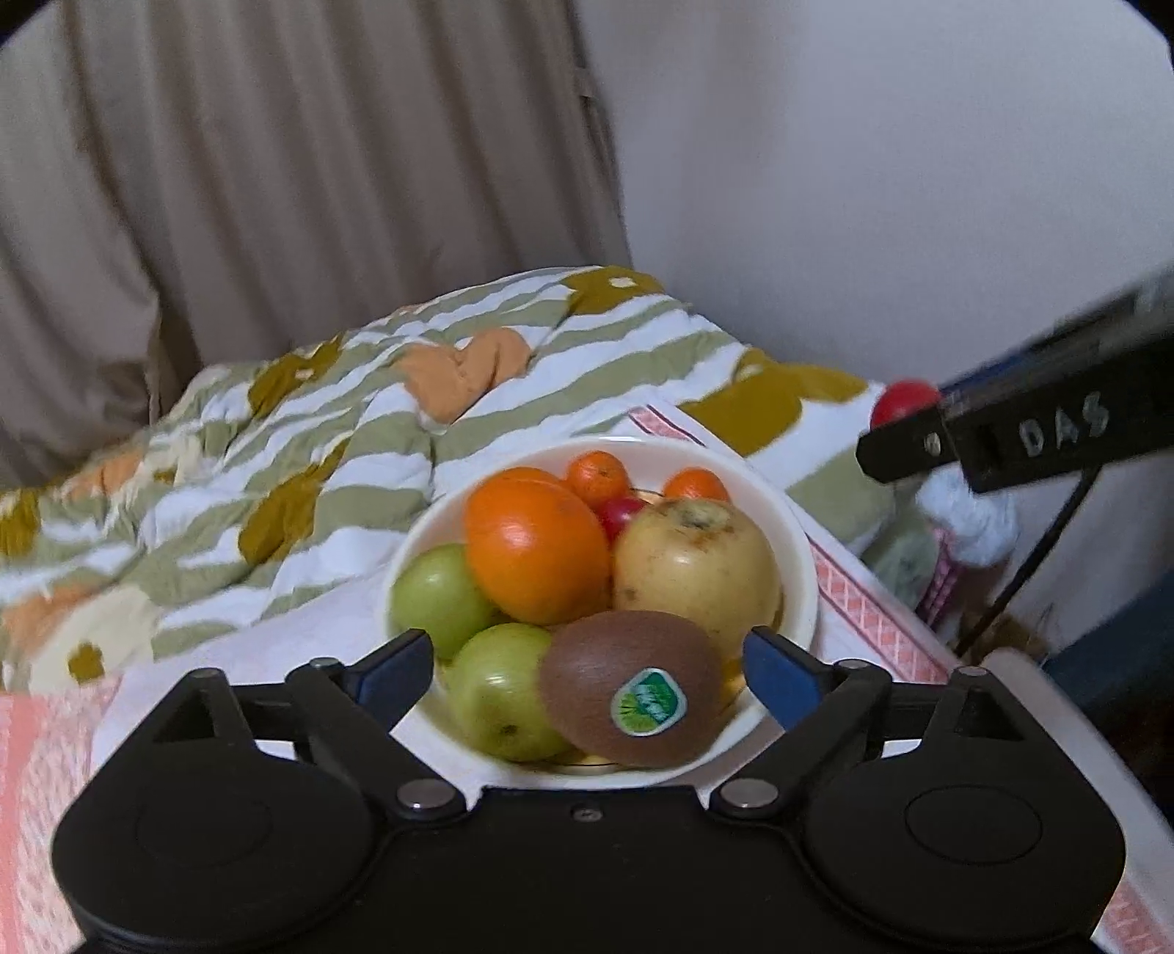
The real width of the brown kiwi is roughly 5.8 cm.
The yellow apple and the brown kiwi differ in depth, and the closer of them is the brown kiwi.
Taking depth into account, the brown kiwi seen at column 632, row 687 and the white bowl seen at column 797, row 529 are 12.5 cm apart.
